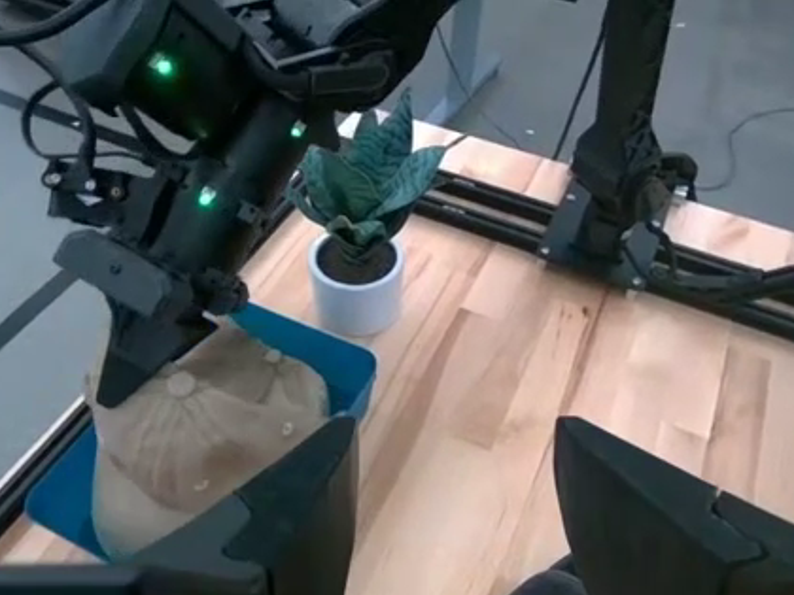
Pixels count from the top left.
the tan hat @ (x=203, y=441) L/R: left
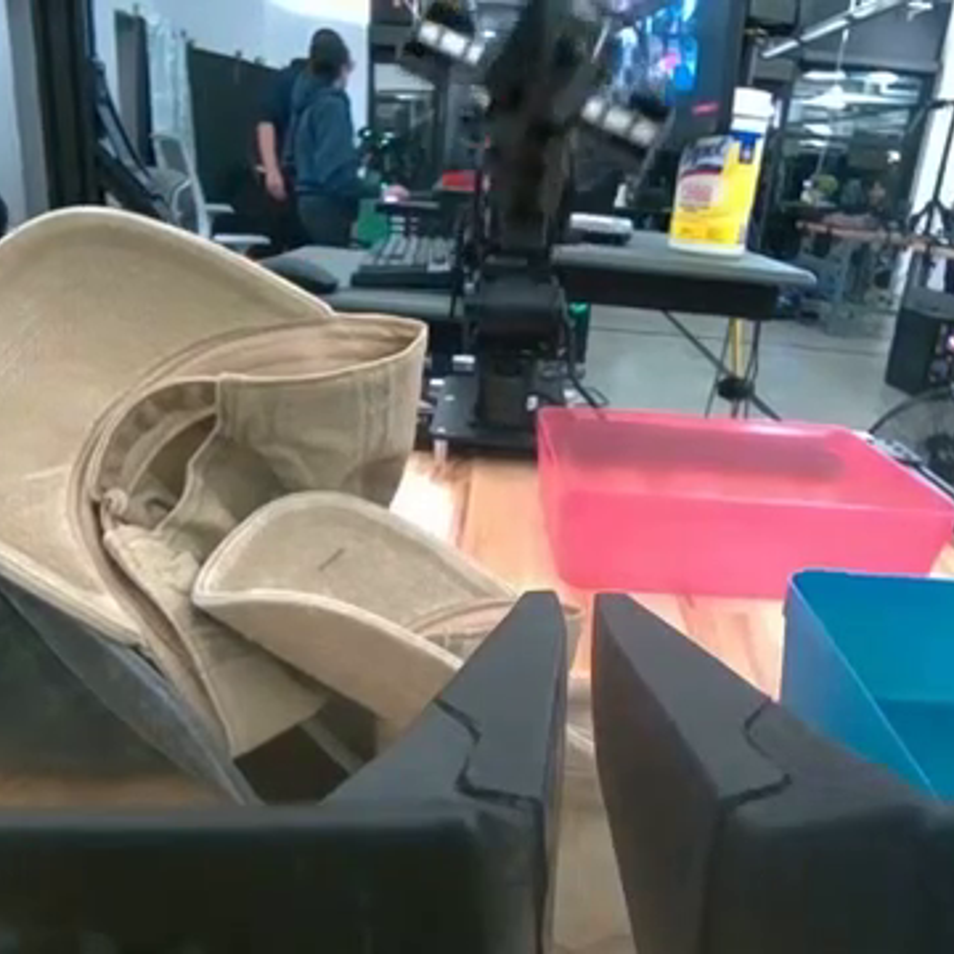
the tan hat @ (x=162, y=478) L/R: left
